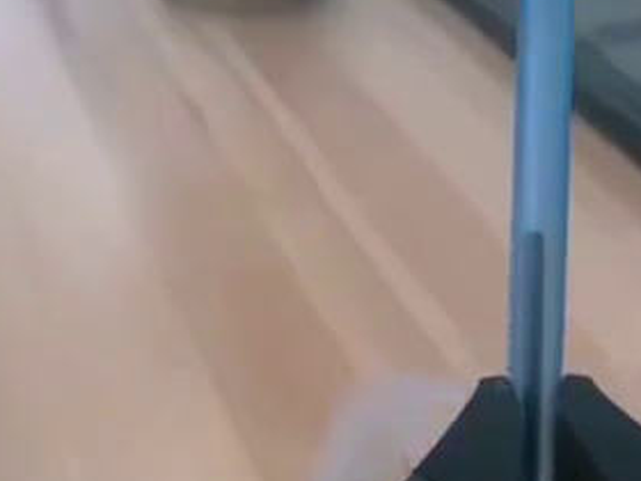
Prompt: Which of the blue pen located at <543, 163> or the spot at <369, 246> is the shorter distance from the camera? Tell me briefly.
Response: The blue pen located at <543, 163> is in front.

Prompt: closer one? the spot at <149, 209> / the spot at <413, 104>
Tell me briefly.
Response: It looks like the spot at <149, 209> is nearer.

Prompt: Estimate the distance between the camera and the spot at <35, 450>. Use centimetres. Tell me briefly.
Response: The spot at <35, 450> sits about 26 cm away.

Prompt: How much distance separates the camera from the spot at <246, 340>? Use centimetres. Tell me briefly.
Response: The depth is 29 cm.

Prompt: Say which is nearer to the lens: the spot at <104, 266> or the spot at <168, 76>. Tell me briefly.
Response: The spot at <104, 266>, by the look of it.

